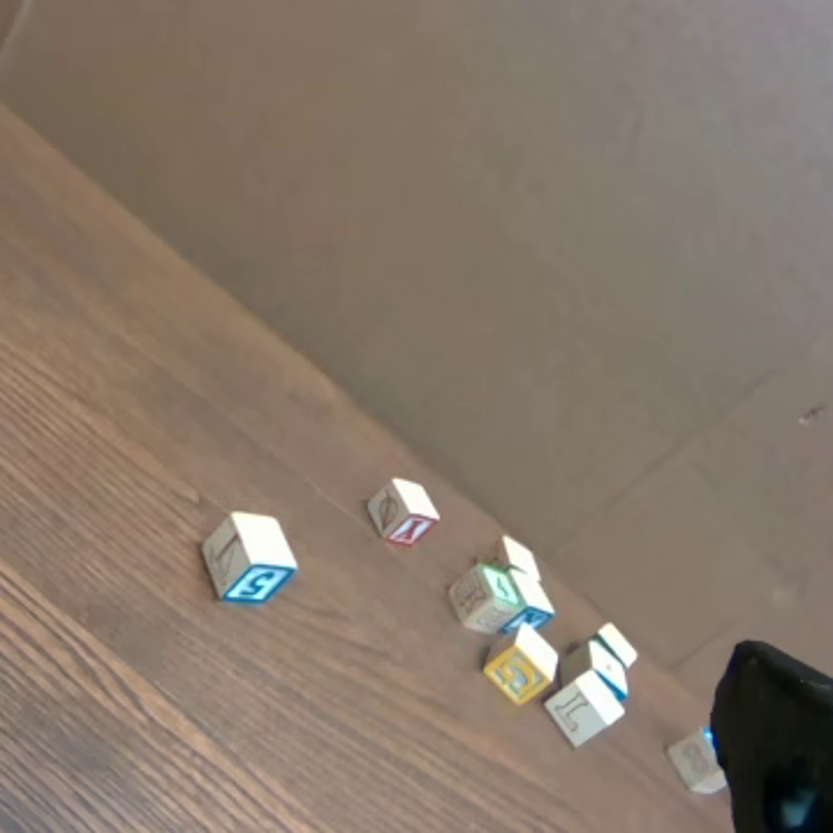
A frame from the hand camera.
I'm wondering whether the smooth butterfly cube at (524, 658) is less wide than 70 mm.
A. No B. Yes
B.
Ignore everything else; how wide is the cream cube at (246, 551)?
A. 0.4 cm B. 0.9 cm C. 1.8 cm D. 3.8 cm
D.
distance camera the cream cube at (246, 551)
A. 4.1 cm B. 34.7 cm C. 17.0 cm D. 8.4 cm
B.
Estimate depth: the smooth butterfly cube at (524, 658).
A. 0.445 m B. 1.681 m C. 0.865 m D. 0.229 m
A.
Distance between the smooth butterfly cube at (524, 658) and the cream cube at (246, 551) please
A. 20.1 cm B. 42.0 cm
A.
